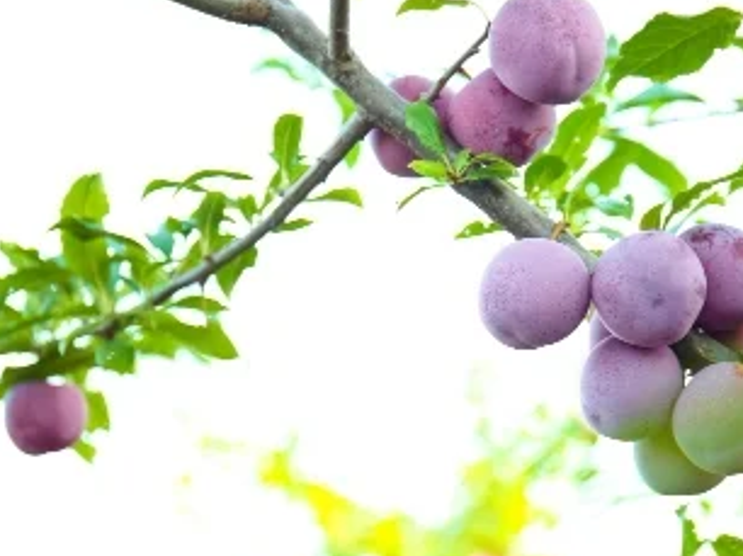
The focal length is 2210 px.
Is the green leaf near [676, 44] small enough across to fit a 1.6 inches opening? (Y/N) Y
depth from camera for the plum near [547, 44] 33.6 inches from the camera.
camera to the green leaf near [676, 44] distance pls Approximately 33.5 inches.
